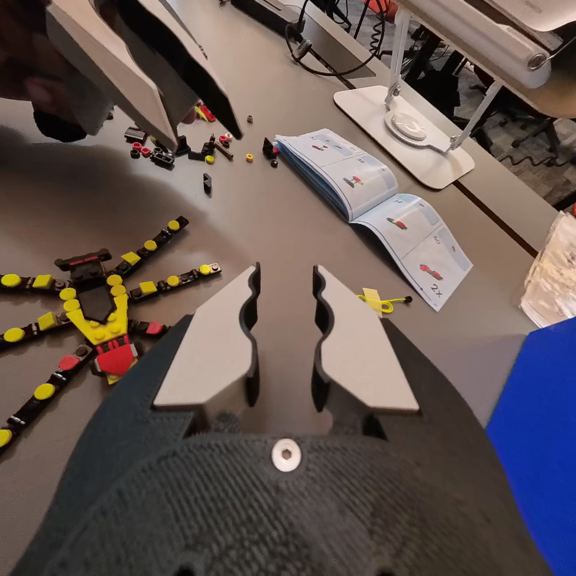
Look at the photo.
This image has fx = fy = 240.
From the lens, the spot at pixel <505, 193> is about 15.5in away.
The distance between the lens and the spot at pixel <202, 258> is 7.9in.
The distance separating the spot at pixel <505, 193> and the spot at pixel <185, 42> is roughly 19.1in.
